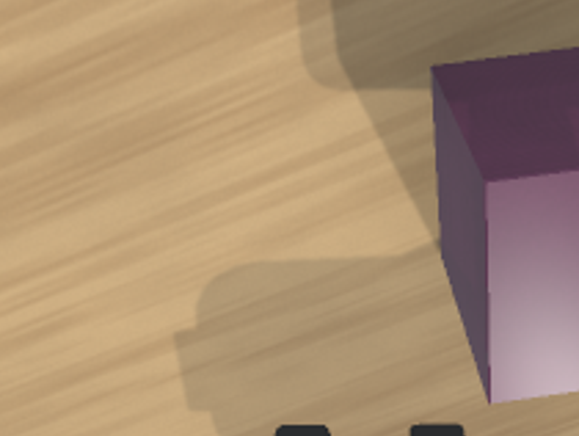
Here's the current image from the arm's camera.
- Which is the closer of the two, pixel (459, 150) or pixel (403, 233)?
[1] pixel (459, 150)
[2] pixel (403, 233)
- [1]
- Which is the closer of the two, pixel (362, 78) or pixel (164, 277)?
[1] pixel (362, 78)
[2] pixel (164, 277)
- [1]
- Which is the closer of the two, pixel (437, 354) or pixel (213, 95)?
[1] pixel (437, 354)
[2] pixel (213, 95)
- [2]
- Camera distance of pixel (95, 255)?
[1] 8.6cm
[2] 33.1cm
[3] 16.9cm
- [3]
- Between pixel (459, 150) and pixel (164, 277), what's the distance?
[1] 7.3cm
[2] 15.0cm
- [1]
